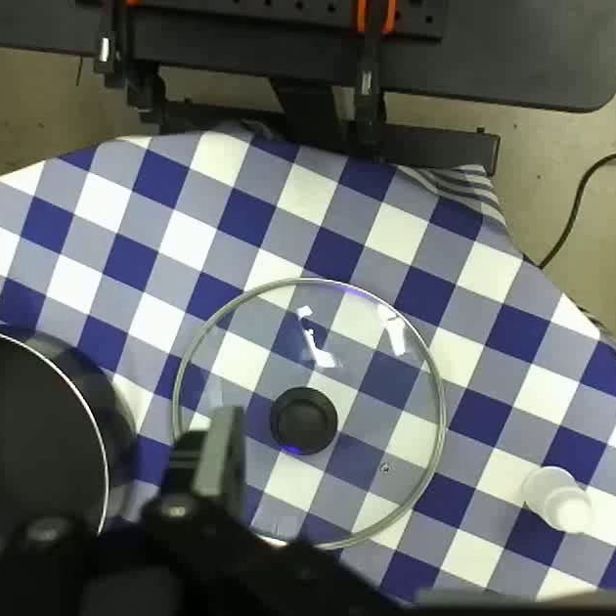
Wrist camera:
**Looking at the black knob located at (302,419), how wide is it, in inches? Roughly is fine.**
approximately 2 inches

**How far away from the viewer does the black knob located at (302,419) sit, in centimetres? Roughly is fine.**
approximately 58 centimetres

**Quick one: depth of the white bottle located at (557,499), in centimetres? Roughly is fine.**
approximately 54 centimetres

